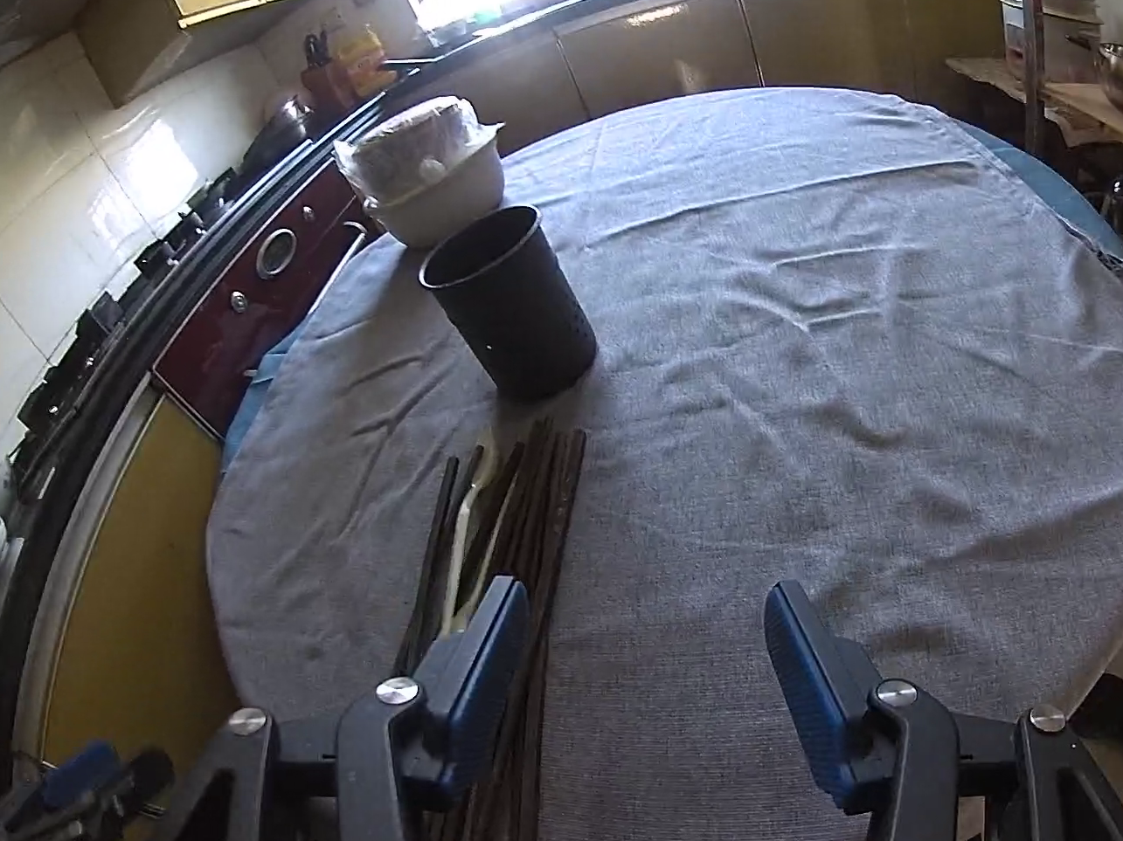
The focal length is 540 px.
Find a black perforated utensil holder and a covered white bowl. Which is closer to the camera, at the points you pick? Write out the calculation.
Black perforated utensil holder: pixel (509, 304), depth ≈ 28.6 cm
Covered white bowl: pixel (430, 182), depth ≈ 48.9 cm
Depths: 28.6 < 48.9
Closer: black perforated utensil holder
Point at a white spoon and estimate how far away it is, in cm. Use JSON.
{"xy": [463, 538], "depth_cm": 27.5}
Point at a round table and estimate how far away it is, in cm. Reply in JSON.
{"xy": [804, 375], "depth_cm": 28.8}
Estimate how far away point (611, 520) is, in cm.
27.0
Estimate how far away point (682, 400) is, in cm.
30.5
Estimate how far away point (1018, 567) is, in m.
0.188
